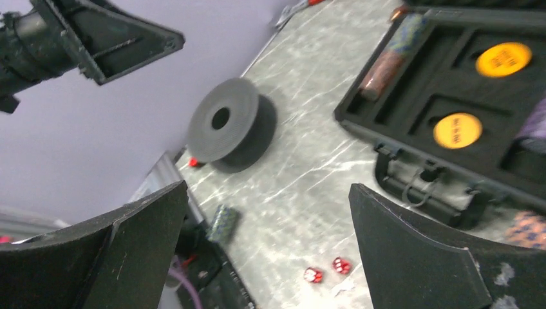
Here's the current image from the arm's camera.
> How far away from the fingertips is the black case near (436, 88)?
About 12.7 in.
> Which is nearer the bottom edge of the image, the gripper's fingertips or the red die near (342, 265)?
The red die near (342, 265).
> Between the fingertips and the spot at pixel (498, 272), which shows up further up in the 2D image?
The fingertips.
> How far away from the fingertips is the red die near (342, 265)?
About 11.4 in.
